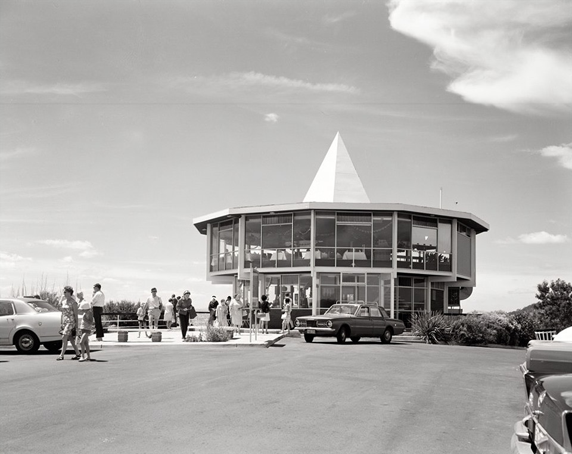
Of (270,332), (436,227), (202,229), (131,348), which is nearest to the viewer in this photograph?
(131,348)

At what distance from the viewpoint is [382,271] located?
3509cm

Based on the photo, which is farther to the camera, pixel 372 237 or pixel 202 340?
pixel 372 237

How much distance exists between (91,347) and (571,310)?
170 feet

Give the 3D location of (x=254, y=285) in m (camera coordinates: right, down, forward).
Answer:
(-1.69, 3.11, 37.25)

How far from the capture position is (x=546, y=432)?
4.16 meters

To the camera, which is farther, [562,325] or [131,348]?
[562,325]

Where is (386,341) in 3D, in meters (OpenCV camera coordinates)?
(3.69, 4.19, 25.80)

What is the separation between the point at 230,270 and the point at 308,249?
18.1 feet

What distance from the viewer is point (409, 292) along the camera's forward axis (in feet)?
121

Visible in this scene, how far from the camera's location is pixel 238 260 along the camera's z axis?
37.8m

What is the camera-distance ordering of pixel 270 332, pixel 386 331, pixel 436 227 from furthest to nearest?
pixel 436 227 → pixel 270 332 → pixel 386 331

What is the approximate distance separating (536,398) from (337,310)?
68.4 feet

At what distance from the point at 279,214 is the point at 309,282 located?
12.7 feet

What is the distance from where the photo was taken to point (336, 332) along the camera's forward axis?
2403cm

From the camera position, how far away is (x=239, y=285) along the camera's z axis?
3912cm

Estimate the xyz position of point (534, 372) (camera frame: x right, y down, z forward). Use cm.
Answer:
(208, 122, 589)

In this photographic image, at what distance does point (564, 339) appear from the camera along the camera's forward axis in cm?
758

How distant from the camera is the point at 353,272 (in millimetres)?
35219

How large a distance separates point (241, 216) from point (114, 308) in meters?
9.40

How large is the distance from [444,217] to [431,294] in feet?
14.5

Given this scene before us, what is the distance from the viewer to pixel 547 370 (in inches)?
234

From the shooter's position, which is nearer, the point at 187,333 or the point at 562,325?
the point at 187,333
